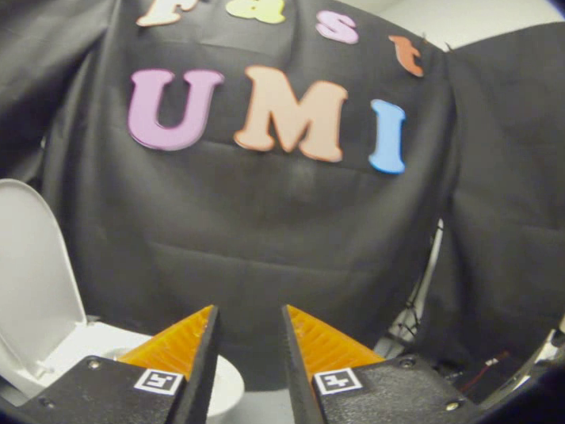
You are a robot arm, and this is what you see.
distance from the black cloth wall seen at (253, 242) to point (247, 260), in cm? Approximately 6.0 centimetres
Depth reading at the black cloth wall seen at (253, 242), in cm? Approximately 69.8 centimetres
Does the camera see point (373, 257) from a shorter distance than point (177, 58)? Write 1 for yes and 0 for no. 0
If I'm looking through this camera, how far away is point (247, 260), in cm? Approximately 69.8 centimetres
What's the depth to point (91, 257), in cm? Approximately 58.9 centimetres
